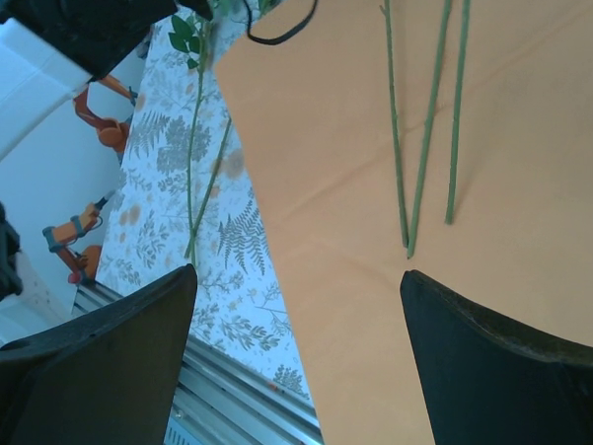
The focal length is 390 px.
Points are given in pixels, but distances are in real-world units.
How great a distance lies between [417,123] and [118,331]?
0.357m

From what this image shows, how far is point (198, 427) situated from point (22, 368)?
20.77 inches

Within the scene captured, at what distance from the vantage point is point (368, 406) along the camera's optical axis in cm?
36.5

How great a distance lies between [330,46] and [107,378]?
0.474 m

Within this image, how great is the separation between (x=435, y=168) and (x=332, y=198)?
11.8 cm

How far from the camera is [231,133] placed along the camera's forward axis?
1.894 ft

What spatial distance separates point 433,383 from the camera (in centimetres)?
11.2

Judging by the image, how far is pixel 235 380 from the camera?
48.6cm

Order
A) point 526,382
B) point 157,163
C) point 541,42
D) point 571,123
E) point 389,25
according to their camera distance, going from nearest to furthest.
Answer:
1. point 526,382
2. point 571,123
3. point 541,42
4. point 389,25
5. point 157,163

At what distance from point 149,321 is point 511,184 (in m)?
0.311

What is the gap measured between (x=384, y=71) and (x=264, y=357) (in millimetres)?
353

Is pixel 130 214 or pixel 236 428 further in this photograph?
pixel 130 214

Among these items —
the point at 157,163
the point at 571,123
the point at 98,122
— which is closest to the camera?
the point at 571,123

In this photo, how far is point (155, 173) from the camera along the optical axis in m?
0.705

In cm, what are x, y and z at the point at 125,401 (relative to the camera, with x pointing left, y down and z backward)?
(4.0, 4.2, -9.1)

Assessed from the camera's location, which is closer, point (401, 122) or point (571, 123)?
point (571, 123)

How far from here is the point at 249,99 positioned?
563 mm

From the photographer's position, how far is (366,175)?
1.349ft

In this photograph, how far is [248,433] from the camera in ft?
1.499

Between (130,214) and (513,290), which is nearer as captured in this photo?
(513,290)

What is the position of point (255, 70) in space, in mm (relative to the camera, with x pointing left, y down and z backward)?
(60, -221, -566)

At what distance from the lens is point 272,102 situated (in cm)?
52.8

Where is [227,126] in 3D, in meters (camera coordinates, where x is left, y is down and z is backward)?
(0.104, -0.144, -0.587)
